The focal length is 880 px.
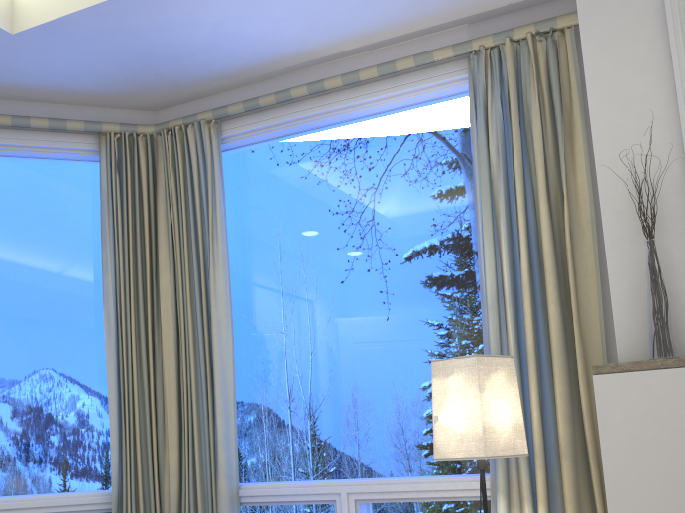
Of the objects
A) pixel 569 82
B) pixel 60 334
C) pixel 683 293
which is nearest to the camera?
pixel 683 293

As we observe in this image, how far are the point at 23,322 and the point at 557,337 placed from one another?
2.16 m

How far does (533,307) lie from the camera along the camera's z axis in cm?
306

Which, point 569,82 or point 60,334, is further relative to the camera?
point 60,334

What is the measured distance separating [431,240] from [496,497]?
1.00 meters

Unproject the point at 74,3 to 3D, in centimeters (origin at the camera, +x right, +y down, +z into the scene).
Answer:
(-94, -89, 309)

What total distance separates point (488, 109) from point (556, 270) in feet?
2.13

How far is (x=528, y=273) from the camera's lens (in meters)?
3.06

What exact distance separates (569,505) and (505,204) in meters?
1.05

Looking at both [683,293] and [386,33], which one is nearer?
[683,293]

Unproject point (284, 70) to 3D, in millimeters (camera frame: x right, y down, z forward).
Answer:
(-245, -768, 3686)

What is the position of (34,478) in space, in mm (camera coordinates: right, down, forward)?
(-1267, 914, 3486)

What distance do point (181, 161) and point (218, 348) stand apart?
84 cm

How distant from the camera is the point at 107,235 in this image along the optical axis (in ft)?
12.2

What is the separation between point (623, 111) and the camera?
9.01 ft

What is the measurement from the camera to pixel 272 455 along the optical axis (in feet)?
11.6

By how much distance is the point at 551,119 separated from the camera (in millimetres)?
3174

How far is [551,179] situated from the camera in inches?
123

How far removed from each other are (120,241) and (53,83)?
71 cm

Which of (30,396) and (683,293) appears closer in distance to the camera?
(683,293)

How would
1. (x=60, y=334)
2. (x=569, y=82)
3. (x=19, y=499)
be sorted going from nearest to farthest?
(x=569, y=82)
(x=19, y=499)
(x=60, y=334)

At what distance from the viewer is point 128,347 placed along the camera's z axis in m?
3.65

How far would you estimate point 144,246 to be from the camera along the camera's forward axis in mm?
3793
